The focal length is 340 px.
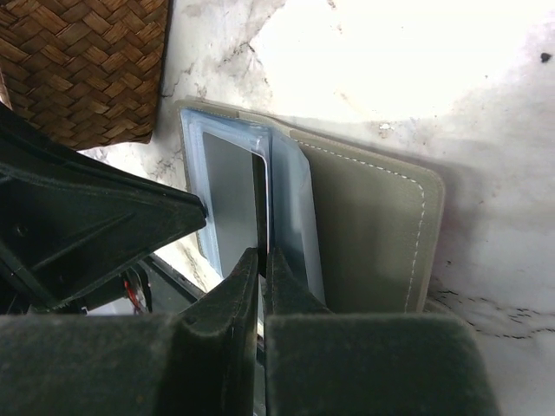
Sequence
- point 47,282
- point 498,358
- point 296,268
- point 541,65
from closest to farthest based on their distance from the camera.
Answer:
1. point 541,65
2. point 498,358
3. point 296,268
4. point 47,282

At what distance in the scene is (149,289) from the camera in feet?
1.392

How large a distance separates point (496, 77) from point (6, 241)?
0.583ft

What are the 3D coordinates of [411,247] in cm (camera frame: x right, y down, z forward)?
(3.9, 1.1, 10.2)

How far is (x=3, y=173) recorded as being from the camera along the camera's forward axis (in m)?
0.129

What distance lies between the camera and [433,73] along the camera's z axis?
8.5 centimetres

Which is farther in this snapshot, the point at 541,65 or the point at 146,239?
the point at 146,239

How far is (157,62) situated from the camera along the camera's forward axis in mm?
196

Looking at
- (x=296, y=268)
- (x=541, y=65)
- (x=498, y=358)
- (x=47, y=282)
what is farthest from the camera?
(x=47, y=282)

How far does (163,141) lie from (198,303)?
18.3 cm

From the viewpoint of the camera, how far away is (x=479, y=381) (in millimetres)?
30

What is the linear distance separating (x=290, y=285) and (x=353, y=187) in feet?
0.128

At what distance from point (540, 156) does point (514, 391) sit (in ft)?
0.215

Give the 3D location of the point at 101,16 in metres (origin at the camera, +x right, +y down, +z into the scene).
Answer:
(-0.084, -0.092, 0.160)

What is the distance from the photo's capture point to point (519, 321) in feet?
0.283

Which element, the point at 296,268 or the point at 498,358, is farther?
the point at 296,268

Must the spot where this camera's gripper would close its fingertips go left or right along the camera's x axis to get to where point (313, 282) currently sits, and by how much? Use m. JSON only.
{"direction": "right", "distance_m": 0.019}

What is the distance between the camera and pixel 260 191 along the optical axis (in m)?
0.138

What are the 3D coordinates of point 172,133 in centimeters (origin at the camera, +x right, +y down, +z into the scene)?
(-7.2, -5.0, 22.5)

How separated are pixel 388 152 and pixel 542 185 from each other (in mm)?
40

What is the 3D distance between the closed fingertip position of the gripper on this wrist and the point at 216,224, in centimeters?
5.0

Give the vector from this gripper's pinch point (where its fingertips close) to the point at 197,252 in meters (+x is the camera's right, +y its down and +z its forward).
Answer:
(-0.055, 0.012, 0.105)

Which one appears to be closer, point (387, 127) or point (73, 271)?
point (387, 127)

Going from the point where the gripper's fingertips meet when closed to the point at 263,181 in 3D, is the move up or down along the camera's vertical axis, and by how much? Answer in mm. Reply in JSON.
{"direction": "up", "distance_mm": 31}

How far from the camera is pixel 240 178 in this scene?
150 millimetres

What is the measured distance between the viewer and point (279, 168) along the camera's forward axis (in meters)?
0.126
